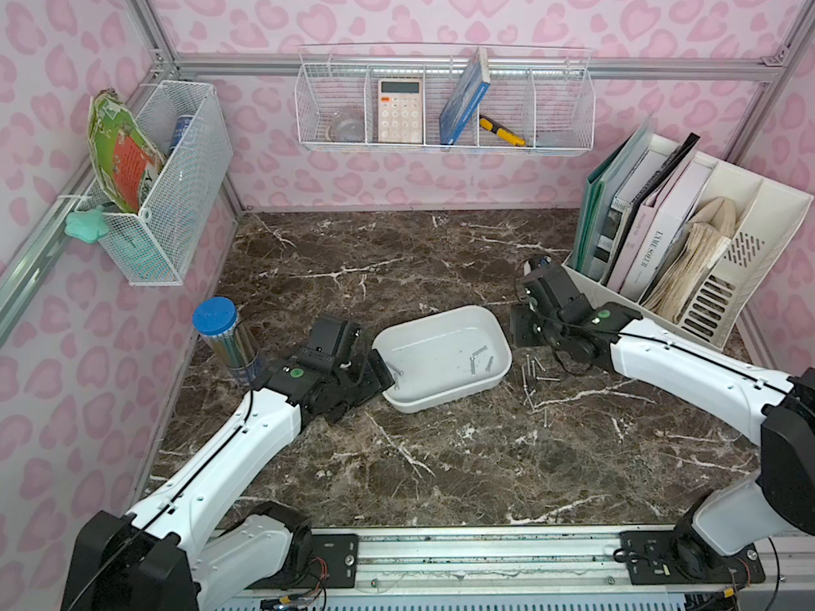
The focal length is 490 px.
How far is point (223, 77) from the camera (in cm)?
100.6
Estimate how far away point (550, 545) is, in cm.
77.1
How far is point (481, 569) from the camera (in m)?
0.744
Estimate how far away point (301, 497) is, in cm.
81.2
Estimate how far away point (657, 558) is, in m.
0.744
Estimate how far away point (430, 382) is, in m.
0.944
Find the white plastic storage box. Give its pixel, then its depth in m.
(440, 357), 0.974 m
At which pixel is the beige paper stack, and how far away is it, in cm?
(706, 236), 87.7 cm
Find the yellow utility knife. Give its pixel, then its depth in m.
(505, 133), 0.992 m
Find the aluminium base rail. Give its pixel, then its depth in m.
(389, 563), 0.759 m
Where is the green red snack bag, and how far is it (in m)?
(125, 157), 0.768 m
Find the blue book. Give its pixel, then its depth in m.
(469, 93), 0.894 m
